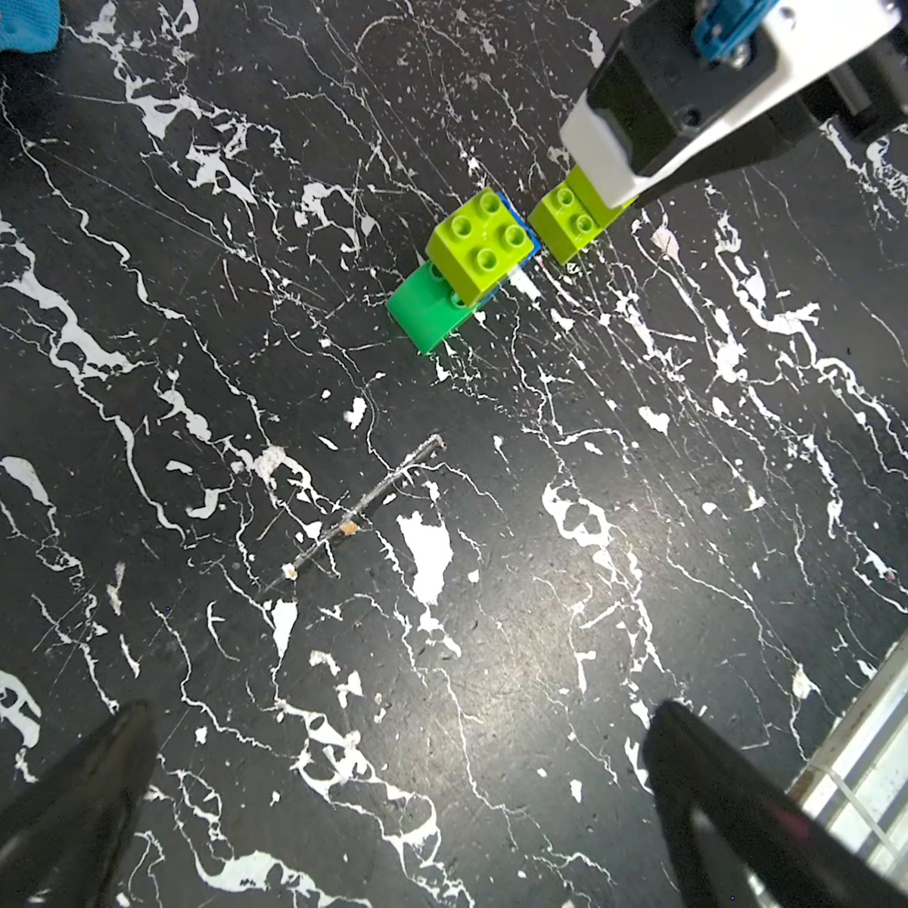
Estimate the straight-line distance from the gripper tips to the top lime brick seen at x=479, y=244.
=> approx. 0.174 meters
Advance the TCP 0.12 meters along its approach direction: would it remain short of the lego seen at x=429, y=310?
=> yes
Lateral offset, tool tip to the lego seen at x=429, y=310?
=> right by 0.011 meters
